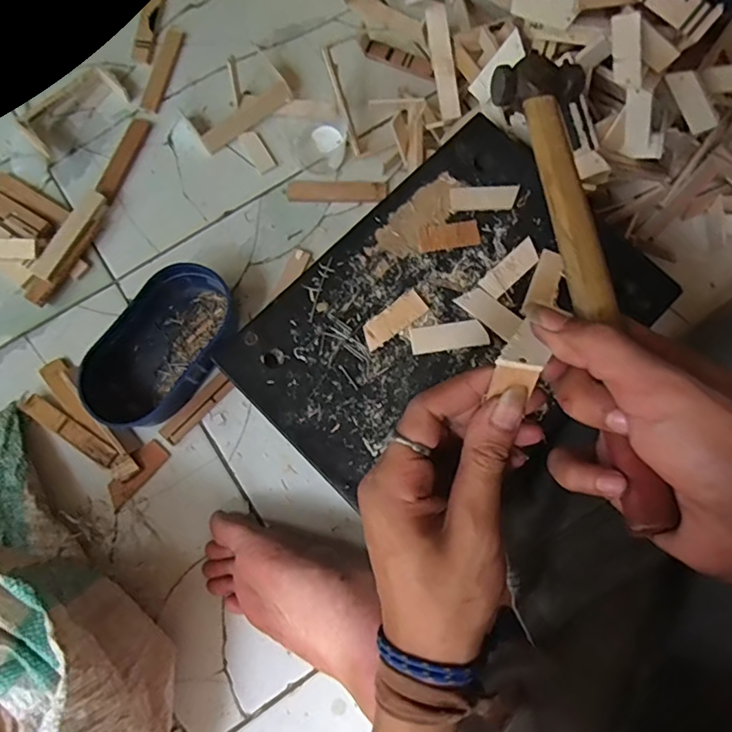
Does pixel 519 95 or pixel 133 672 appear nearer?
pixel 519 95

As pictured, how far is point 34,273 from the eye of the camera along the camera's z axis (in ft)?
1.671

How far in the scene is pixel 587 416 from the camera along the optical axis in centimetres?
23.4

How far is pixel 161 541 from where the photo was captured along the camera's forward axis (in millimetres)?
477

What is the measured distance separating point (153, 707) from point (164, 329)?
310 mm

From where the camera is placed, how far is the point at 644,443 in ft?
0.708

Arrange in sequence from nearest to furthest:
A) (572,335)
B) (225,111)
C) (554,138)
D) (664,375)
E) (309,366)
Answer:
(664,375) < (572,335) < (554,138) < (309,366) < (225,111)

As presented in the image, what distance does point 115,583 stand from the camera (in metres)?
0.445

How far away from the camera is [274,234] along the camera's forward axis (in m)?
0.534

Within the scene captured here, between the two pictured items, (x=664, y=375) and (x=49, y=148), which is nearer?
(x=664, y=375)

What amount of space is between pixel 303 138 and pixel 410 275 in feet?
0.813

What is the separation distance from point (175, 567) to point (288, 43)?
1.753 ft

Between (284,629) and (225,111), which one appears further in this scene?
(225,111)

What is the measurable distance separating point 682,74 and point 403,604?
0.409m

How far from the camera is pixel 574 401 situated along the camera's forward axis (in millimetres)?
236

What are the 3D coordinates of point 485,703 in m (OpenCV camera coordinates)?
(0.053, 0.150, 0.241)

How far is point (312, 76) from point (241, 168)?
12.6 centimetres

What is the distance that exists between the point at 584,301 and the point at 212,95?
471 mm

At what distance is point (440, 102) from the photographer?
0.529m

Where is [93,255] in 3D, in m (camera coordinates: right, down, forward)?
(-0.264, -0.107, 0.526)

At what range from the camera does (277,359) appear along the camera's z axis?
37.7 cm

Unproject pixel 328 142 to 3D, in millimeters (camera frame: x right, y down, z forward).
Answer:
(-38, -226, 546)

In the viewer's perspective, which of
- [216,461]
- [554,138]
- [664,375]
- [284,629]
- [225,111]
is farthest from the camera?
[225,111]
